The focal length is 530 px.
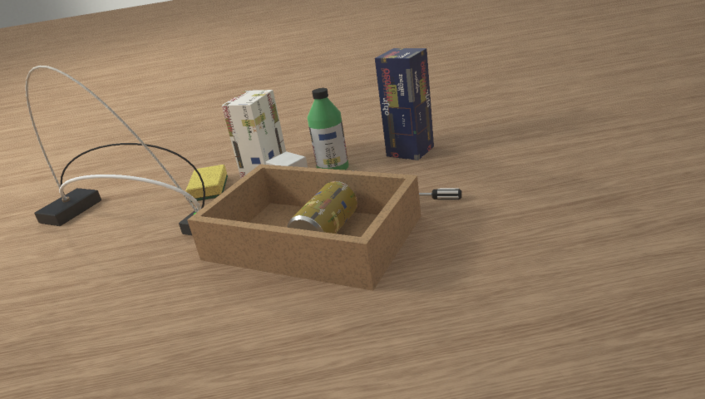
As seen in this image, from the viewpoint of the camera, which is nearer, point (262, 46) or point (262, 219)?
point (262, 219)

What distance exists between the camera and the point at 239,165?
42.41 inches

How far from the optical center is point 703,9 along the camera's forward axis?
1832 millimetres

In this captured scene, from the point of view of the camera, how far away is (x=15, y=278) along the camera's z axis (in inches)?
34.58

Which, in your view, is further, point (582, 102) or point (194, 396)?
point (582, 102)

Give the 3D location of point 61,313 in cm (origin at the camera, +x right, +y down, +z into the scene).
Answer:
(-42.1, 16.5, 77.3)

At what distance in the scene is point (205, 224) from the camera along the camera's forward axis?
800mm

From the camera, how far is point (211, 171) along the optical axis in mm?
1092

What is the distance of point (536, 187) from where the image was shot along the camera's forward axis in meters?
0.905

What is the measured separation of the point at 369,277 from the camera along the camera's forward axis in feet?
2.328

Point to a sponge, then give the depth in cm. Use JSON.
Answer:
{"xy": [211, 182], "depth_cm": 104.3}

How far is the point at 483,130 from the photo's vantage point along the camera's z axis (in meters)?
1.160

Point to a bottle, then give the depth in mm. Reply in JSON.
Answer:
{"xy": [327, 132], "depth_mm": 1025}

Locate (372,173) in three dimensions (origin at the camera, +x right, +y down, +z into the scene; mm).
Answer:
(32, -43, 868)

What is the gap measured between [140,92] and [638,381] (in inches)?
71.31

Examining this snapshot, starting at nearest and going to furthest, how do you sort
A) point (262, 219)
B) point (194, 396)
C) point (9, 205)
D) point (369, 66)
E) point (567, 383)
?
1. point (567, 383)
2. point (194, 396)
3. point (262, 219)
4. point (9, 205)
5. point (369, 66)

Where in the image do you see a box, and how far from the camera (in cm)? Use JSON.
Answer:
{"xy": [253, 129], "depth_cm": 102.2}

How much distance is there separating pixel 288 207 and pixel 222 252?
18.0cm

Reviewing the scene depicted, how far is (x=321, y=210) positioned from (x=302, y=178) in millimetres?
139

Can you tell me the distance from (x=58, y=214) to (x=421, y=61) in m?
0.750
